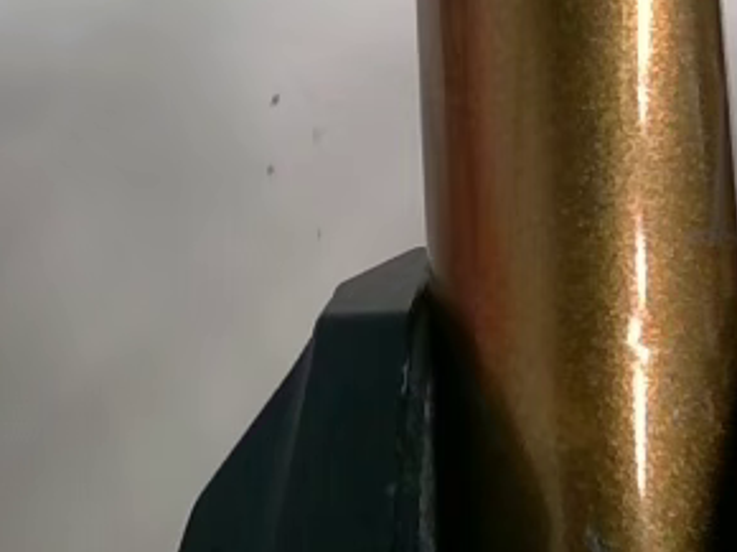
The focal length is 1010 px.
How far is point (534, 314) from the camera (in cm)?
7.0
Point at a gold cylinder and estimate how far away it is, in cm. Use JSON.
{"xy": [580, 169], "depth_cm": 7.2}
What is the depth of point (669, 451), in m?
0.068
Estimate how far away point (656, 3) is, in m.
0.075
